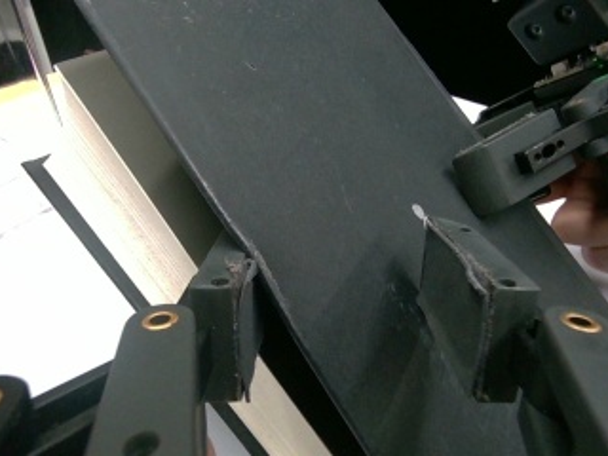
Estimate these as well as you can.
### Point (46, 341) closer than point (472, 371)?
no

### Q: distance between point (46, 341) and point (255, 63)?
16.8 cm

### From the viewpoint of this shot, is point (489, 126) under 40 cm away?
yes

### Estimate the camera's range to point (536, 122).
14.7 cm

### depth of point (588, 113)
14.7 cm

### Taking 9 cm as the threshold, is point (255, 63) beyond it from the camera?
yes

